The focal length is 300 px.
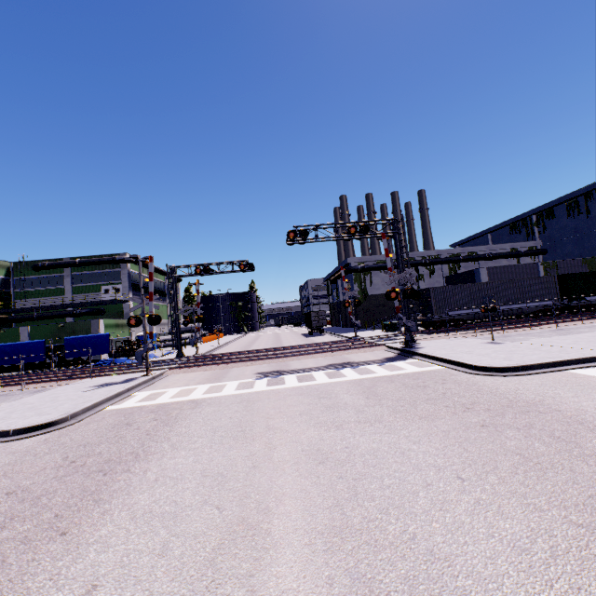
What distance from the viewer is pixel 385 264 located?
43.8m

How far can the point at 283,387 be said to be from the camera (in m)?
12.6

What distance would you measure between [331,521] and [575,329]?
82.2 ft

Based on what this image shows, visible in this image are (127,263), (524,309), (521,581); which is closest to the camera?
(521,581)

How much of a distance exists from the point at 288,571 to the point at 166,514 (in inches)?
93.4

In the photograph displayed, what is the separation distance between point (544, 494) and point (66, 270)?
180 ft

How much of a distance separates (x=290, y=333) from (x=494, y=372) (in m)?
46.9

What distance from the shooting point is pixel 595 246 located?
39062 mm

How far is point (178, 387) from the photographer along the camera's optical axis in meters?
15.0

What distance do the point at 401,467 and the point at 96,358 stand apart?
132 ft

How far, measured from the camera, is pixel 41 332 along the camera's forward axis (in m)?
35.6

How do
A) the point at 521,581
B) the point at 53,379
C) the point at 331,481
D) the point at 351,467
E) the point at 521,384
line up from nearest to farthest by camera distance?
the point at 521,581, the point at 331,481, the point at 351,467, the point at 521,384, the point at 53,379

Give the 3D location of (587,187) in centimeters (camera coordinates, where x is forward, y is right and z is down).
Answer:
(3831, 3718, -1419)

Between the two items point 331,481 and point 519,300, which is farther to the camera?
point 519,300

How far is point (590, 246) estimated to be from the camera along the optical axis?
39.6 metres

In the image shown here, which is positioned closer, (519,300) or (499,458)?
(499,458)

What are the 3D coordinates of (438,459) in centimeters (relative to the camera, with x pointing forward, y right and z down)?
(550, 259, 298)

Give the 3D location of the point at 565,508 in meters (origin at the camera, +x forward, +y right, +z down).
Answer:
(3.93, 3.53, 2.78)

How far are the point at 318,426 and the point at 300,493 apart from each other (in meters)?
2.95

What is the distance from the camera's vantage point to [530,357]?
1230 centimetres

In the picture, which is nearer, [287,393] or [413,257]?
[287,393]

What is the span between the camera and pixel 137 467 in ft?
21.2

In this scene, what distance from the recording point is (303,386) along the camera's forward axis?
12.5m
